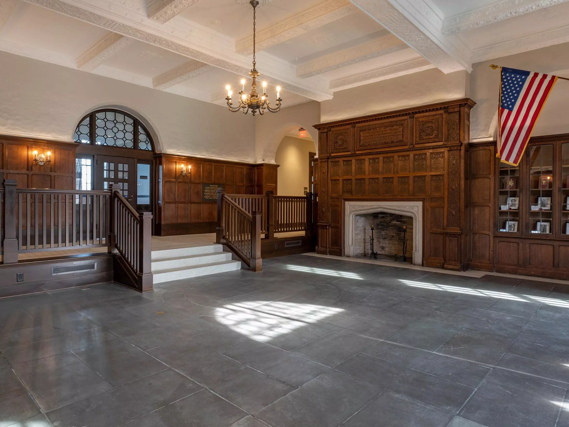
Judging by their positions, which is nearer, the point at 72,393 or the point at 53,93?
the point at 72,393

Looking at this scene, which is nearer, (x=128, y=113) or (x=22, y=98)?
(x=22, y=98)

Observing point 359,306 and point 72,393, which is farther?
point 359,306

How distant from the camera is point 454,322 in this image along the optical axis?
4.18m

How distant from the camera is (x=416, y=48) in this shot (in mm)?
6205

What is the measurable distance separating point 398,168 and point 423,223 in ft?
4.38

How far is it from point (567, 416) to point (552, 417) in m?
0.11

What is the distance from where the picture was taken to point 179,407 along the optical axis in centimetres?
243

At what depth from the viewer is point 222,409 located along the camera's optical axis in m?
2.41

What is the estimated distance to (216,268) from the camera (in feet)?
22.9

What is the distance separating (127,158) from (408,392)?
9.06 m

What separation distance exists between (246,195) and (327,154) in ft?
8.34

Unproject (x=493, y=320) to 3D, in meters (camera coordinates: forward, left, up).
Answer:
(4.29, -2.48, -1.26)

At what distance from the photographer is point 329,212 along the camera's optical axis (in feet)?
31.1

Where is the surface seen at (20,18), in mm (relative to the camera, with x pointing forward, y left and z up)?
(6413, 4645, 3438)

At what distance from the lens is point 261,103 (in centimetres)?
630

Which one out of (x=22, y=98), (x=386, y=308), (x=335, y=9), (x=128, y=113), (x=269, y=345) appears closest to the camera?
(x=269, y=345)

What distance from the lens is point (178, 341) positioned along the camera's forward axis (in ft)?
11.7

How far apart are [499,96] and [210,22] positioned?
505 cm

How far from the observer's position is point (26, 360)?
122 inches

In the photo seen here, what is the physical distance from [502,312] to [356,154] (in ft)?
16.8

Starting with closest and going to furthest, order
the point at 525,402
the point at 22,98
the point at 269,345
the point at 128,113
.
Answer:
the point at 525,402 < the point at 269,345 < the point at 22,98 < the point at 128,113

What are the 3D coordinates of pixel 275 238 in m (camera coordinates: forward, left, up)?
(9.08, 0.23, -0.61)
